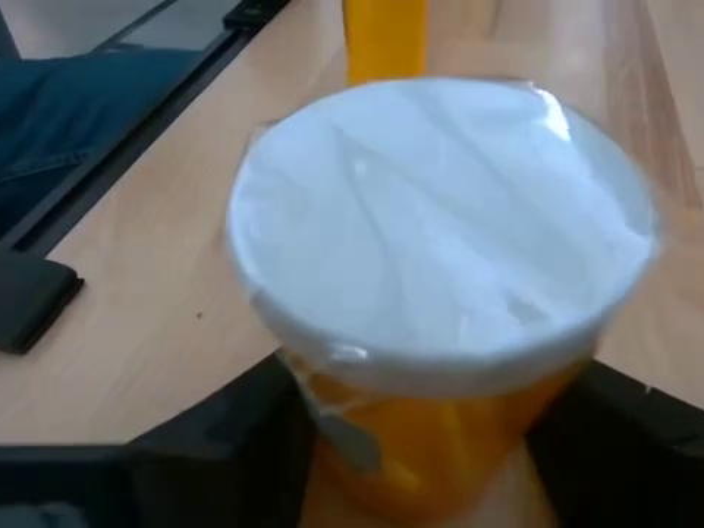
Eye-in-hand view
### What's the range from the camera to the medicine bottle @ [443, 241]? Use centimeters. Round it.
~6 centimeters

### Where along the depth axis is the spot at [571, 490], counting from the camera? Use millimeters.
~78 millimeters

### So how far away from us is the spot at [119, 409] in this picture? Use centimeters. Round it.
~9 centimeters

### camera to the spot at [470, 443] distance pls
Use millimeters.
~67 millimeters

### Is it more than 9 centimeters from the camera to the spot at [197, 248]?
yes

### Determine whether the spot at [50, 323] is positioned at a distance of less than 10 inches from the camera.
yes

